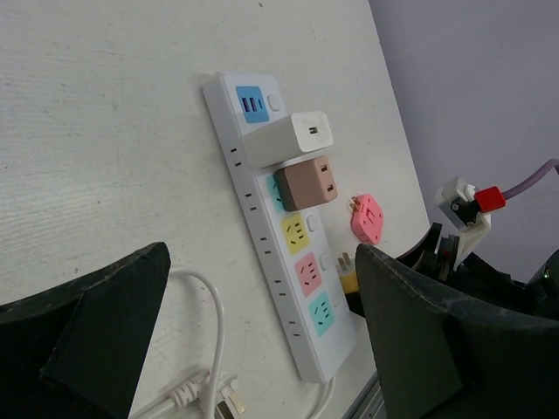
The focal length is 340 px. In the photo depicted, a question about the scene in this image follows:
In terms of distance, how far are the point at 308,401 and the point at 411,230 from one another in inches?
15.73

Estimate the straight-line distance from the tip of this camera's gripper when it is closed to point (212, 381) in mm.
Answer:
141

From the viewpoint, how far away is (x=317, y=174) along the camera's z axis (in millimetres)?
290

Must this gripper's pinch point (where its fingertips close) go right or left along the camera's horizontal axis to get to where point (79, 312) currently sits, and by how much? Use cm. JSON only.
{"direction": "left", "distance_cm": 4.2}

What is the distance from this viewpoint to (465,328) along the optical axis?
0.064 metres

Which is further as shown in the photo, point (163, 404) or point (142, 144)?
point (142, 144)

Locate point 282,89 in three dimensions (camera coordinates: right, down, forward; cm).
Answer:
(1.1, -14.6, 40.6)

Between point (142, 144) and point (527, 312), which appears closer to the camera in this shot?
point (142, 144)

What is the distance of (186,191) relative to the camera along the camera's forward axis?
0.915 feet

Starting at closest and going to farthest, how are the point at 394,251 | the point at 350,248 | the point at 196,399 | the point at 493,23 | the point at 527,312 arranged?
the point at 196,399 < the point at 527,312 < the point at 350,248 < the point at 394,251 < the point at 493,23

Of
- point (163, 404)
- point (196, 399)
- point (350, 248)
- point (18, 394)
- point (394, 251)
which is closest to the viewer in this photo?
point (18, 394)

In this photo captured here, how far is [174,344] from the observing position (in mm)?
247

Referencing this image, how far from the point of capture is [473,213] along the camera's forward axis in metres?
0.297

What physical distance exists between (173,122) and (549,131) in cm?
66.3

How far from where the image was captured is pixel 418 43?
695 millimetres

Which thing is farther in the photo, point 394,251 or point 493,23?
point 493,23

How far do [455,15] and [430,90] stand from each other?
0.455ft

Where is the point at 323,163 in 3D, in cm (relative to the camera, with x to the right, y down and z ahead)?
(4.4, -4.3, 29.9)

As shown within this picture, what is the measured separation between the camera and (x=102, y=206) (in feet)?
0.743

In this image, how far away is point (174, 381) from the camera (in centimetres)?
24.2

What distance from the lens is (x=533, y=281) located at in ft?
0.903

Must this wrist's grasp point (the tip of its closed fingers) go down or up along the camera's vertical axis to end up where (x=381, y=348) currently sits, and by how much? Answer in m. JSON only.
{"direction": "down", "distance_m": 0.029}

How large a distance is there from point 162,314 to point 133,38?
0.213 meters

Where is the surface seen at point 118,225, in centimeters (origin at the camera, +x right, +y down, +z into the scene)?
(-10.5, 0.9, 23.2)

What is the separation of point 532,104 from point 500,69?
0.086 metres

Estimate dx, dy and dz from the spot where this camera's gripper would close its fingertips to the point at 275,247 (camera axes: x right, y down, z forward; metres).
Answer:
(0.008, 0.014, 0.158)

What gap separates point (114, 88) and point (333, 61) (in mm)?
369
